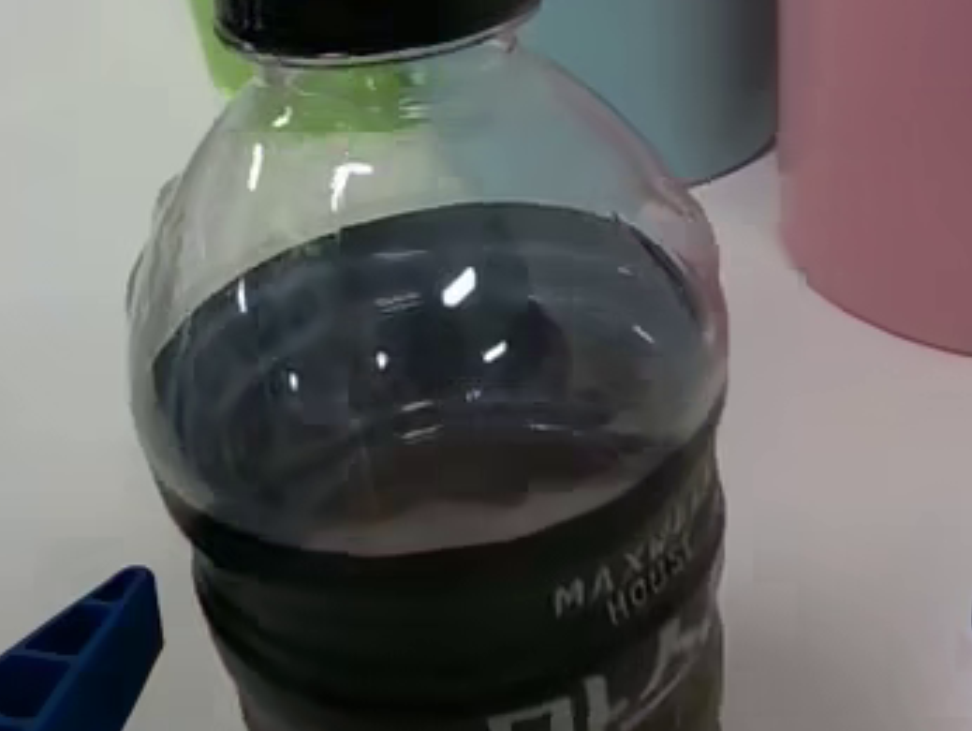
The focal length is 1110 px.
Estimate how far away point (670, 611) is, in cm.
12.4
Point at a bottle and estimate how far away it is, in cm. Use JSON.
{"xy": [434, 400], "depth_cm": 10.3}
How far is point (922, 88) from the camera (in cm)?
28.2
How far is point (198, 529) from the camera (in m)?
0.111
